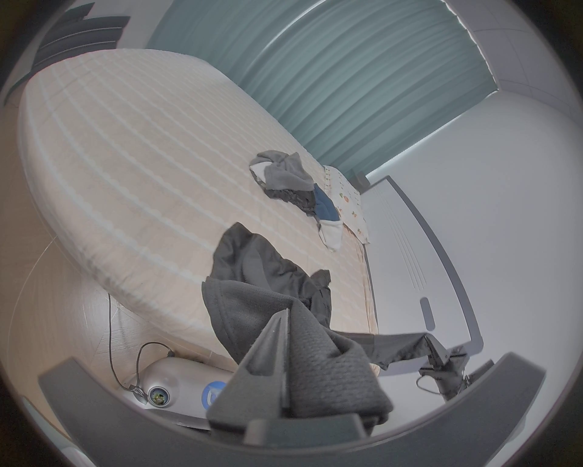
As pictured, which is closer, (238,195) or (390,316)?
(238,195)

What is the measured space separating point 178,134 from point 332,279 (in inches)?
28.36

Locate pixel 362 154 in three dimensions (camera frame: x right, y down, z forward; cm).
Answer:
(79.0, -86.8, 153.1)

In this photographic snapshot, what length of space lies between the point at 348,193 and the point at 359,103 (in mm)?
948

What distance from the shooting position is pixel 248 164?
1.795 feet

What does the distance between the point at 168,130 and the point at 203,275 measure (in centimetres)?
43.3

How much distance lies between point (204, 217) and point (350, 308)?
2.025 feet

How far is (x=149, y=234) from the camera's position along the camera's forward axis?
228 millimetres

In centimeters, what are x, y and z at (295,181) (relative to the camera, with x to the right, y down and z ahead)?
(1.7, -18.8, 55.4)

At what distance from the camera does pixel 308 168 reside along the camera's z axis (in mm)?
1039

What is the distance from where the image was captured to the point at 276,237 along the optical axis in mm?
476

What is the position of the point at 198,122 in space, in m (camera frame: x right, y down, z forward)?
(-0.335, -0.403, 0.446)

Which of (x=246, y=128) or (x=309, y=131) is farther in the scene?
(x=309, y=131)

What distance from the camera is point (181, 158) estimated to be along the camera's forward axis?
0.34 meters

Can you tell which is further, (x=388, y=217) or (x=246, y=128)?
(x=388, y=217)

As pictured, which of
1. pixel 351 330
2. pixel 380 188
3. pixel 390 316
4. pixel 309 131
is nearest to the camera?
pixel 351 330

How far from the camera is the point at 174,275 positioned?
0.23 m

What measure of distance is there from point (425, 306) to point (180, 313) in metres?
0.85

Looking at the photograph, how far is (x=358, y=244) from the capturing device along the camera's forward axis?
975mm

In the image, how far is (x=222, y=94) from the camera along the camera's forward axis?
2.273ft

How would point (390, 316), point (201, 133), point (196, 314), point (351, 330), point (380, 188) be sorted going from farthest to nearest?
point (380, 188)
point (390, 316)
point (351, 330)
point (201, 133)
point (196, 314)

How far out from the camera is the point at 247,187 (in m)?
0.48

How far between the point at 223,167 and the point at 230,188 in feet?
0.27
